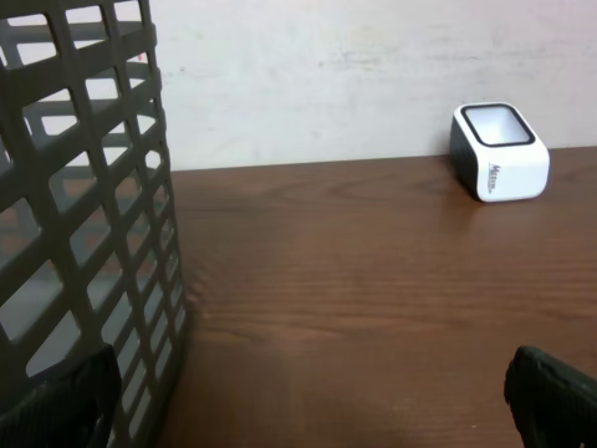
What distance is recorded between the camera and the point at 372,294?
35.5 centimetres

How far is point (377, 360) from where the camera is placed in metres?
0.294

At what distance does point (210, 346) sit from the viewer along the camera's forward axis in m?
0.312

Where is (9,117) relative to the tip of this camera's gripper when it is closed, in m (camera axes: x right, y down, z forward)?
(-0.082, -0.063, 0.018)

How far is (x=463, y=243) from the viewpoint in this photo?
0.415 meters

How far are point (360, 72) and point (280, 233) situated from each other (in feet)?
0.844

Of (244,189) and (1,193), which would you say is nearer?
(1,193)

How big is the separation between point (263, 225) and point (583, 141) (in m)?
0.525

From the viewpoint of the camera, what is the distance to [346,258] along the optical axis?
40.2cm

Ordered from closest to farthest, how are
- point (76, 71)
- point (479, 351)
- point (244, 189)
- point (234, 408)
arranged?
1. point (76, 71)
2. point (234, 408)
3. point (479, 351)
4. point (244, 189)

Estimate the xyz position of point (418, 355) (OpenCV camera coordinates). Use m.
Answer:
(0.089, 0.097, 0.296)

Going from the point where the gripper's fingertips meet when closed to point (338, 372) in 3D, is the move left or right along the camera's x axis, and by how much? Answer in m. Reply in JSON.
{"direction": "right", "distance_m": 0.027}

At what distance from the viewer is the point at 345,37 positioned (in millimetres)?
519

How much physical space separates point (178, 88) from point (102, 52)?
41.0cm

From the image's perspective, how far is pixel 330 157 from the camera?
0.607 metres

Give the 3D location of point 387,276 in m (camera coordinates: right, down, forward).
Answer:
(0.083, 0.049, 0.375)

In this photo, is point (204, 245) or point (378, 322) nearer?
point (378, 322)

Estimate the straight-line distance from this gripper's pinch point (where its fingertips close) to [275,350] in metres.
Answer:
0.221

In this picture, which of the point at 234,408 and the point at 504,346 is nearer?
the point at 234,408

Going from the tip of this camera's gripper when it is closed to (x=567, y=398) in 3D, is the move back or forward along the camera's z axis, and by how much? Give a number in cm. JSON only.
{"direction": "back", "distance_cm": 2.3}

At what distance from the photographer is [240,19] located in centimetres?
50.4

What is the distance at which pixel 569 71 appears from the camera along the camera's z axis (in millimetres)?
554

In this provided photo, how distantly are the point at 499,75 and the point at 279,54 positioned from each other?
12.07 inches

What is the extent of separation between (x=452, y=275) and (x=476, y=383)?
0.384 feet

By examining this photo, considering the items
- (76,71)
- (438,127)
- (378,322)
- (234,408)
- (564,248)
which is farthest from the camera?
(438,127)

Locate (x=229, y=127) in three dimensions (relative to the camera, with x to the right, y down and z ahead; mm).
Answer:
(-98, -136, 576)

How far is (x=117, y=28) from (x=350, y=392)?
0.815 ft
